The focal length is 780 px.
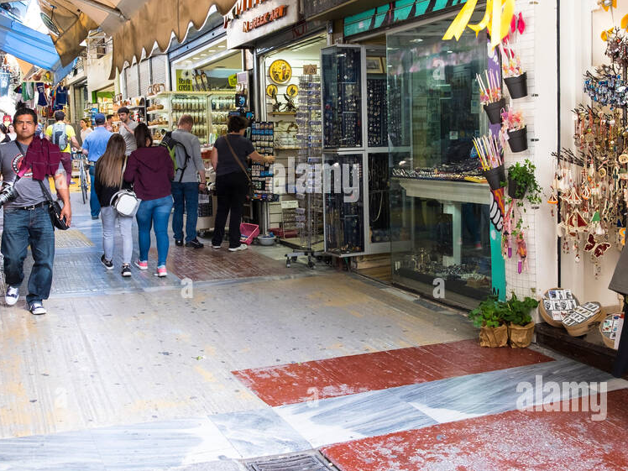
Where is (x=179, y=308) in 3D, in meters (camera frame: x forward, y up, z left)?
(7.50, -0.70, 1.29)

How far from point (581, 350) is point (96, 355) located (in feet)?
11.7

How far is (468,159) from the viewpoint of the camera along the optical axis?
715 cm

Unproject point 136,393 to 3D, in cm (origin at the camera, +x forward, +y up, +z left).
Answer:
(509, -102, 115)

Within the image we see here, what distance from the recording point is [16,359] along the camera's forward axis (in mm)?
5821

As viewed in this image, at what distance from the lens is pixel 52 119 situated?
30.6 meters

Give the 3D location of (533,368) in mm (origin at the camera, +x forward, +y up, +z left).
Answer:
(5556, -939, -1555)

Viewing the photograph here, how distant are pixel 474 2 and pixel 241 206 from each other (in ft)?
27.2

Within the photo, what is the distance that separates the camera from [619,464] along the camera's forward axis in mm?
3922

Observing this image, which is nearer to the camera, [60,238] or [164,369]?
[164,369]

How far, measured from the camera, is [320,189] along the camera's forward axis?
973 centimetres

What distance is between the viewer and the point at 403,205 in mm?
8472

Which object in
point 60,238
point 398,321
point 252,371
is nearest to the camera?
point 252,371

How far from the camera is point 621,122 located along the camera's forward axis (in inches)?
222

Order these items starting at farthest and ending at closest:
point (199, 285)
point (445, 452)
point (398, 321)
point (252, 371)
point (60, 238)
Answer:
point (60, 238) > point (199, 285) > point (398, 321) > point (252, 371) > point (445, 452)

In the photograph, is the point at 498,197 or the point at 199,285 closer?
the point at 498,197

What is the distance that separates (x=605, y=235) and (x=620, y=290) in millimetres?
1634

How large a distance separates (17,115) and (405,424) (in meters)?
4.53

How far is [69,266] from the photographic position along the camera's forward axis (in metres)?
9.88

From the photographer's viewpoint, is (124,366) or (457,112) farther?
(457,112)

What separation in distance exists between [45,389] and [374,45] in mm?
5840

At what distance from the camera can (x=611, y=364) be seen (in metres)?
5.31

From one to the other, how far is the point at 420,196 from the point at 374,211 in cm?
156
